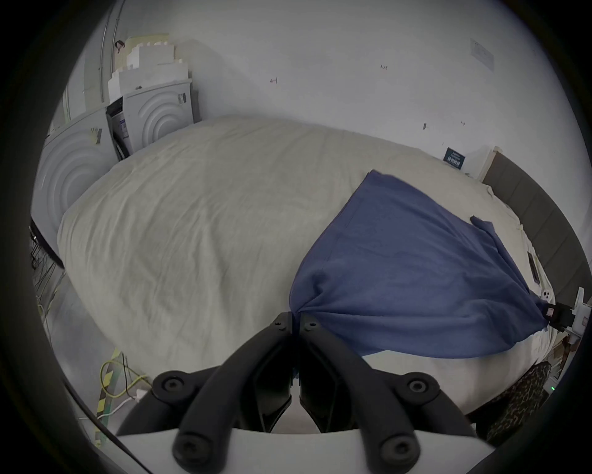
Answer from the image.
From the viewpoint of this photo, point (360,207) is 0.313 metres away.
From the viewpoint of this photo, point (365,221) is 0.291 metres away.
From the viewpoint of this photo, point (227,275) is 0.203 metres away.
